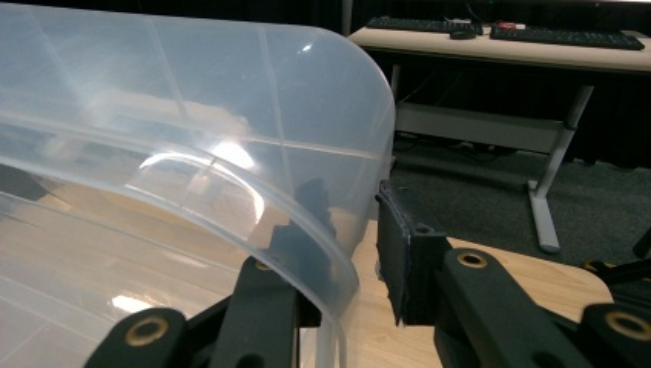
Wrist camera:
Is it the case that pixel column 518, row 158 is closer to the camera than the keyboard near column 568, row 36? Nope
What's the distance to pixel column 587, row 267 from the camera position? 4.1 ft or so.
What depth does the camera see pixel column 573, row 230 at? Pixel column 573, row 230 sits about 4.7 ft away.
